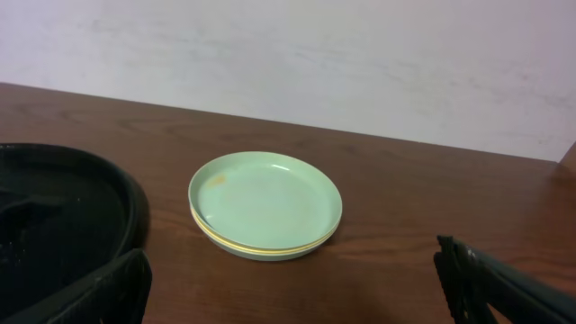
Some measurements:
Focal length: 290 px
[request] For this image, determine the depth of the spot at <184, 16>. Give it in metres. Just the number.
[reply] 0.530
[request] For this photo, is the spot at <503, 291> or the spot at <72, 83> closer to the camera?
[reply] spot at <503, 291>
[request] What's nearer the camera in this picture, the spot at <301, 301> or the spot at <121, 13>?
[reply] spot at <301, 301>
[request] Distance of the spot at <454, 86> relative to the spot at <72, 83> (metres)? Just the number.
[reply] 0.775
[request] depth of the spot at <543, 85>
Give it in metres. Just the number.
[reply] 0.551
